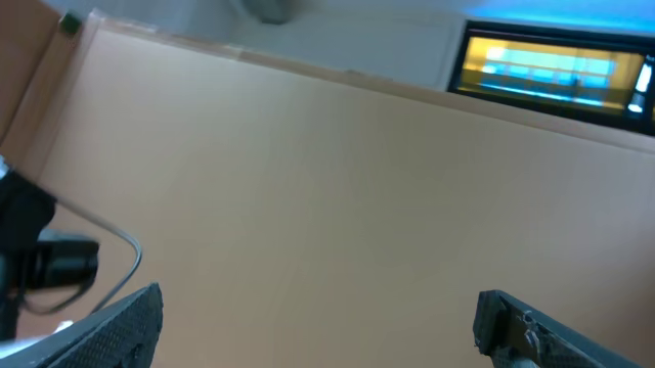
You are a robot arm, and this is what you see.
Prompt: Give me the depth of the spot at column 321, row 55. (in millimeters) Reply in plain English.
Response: The spot at column 321, row 55 lies at roughly 2664 millimeters from the camera.

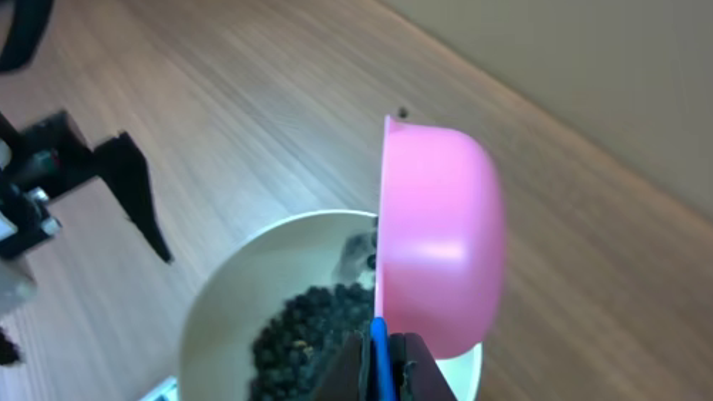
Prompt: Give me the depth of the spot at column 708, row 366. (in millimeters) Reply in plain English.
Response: The spot at column 708, row 366 lies at roughly 317 millimeters from the camera.

